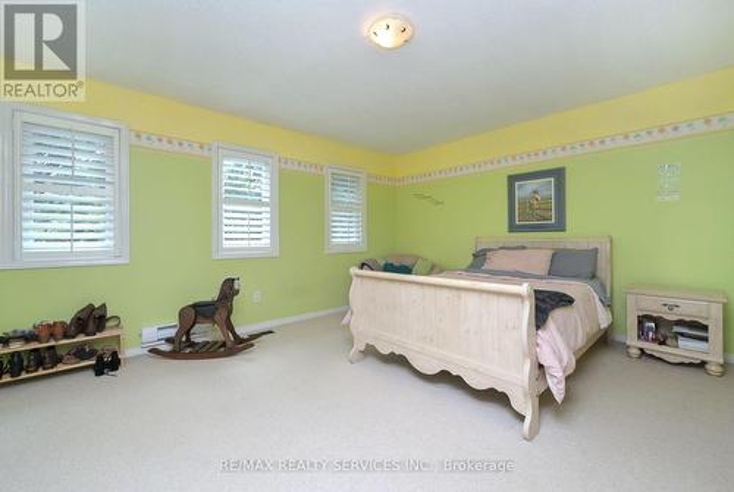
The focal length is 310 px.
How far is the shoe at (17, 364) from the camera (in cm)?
225.6
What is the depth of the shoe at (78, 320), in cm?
247.7
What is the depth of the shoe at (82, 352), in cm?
252.7
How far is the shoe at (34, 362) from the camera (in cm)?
231.9
